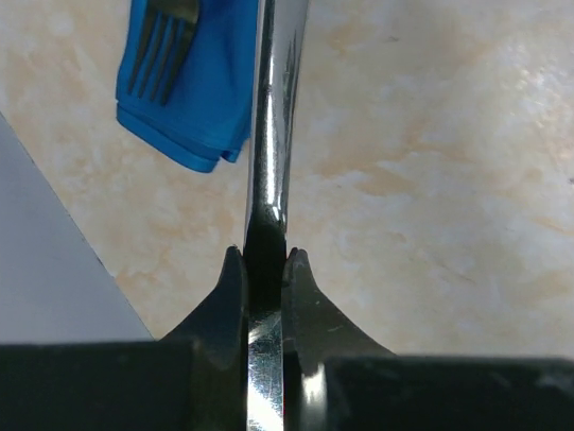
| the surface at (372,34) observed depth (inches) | 8 |
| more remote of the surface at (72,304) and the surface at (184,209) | surface at (72,304) |
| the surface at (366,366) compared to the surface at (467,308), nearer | surface at (366,366) |
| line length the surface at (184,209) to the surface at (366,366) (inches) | 10 |
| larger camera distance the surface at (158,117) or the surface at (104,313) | surface at (104,313) |
